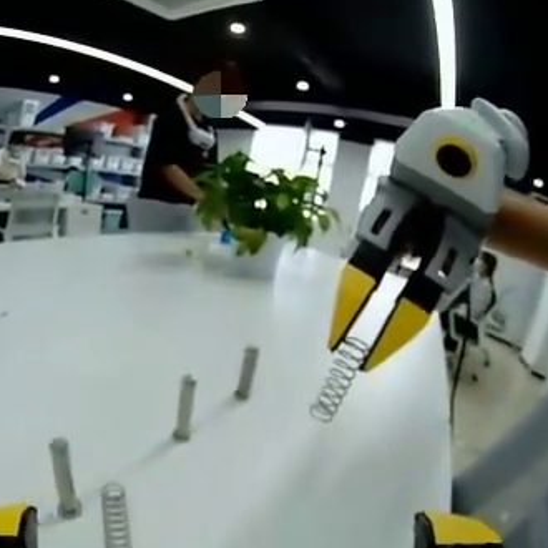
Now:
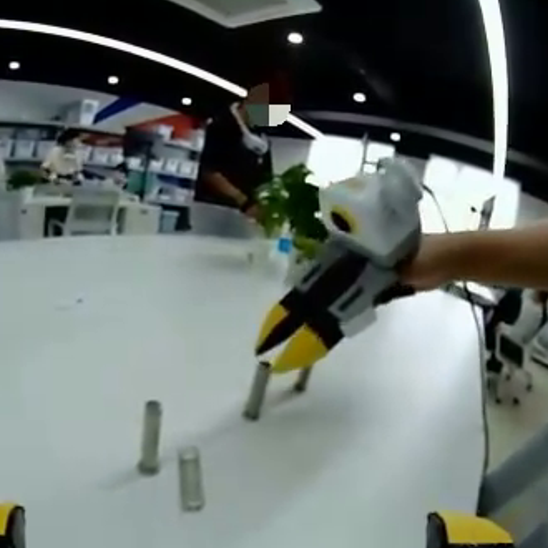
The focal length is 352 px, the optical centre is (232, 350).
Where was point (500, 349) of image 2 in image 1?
[454, 328]
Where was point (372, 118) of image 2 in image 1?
[316, 106]
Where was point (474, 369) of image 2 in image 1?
[432, 353]
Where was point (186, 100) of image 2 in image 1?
[127, 96]
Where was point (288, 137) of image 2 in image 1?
[232, 128]
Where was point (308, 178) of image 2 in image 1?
[248, 166]
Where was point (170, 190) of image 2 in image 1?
[112, 188]
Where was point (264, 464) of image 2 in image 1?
[205, 487]
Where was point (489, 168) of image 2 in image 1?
hidden
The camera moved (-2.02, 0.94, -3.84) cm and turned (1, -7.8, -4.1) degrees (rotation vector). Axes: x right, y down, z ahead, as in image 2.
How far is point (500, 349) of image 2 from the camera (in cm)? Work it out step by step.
In image 1: (454, 328)
Lens distortion: too large to triangulate
Depth by eye ≈ 247.9 cm
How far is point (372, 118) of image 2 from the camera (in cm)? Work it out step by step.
In image 1: (316, 106)
Lens distortion: too large to triangulate
Depth by eye ≈ 390.5 cm
